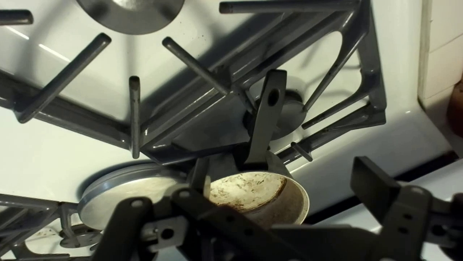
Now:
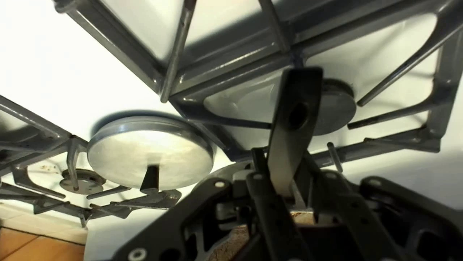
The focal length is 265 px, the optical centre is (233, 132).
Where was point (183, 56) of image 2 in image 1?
[142, 109]
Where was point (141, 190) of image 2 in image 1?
hidden
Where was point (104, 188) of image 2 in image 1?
hidden
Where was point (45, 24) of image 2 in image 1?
[8, 126]
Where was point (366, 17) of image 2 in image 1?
[287, 46]
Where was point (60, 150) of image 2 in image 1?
[52, 218]
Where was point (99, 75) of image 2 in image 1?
[70, 150]
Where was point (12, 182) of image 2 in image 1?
[14, 258]
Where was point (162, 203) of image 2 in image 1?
hidden
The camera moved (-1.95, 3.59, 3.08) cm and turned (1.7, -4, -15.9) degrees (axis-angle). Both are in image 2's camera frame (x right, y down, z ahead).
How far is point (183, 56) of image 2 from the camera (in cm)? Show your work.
Match in image 1: (142, 109)
Lens distortion: small
With the camera's turn undone = (142, 109) rotated by (-1.7, 4, 15.9) degrees = (171, 96)
Disparity in y = 96 − 56 = 40 px
Pixels from centre = 96 − 132 = -36 px
Depth = (focal length × move down − pixels from centre × move ahead) ÷ disparity = (265 × 3.59 − (-36) × 3.08) ÷ 40 = (951.35 − (-110.88)) ÷ 40 = 1062.23 ÷ 40 = 26.6 cm
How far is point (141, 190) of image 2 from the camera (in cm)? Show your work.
Match in image 1: hidden, so can't triangulate
Depth ≈ 31.4 cm
